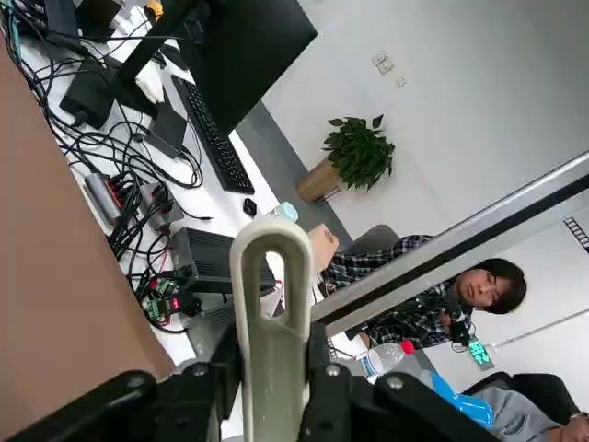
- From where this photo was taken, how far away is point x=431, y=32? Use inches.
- About 115.7 in.
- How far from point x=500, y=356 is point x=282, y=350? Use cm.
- About 373.1 cm.
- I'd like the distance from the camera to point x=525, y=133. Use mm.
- About 2805 mm.
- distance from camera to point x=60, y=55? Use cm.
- About 76.6 cm.
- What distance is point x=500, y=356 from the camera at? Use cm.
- About 318.4 cm.
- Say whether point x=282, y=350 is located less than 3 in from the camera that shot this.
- No.
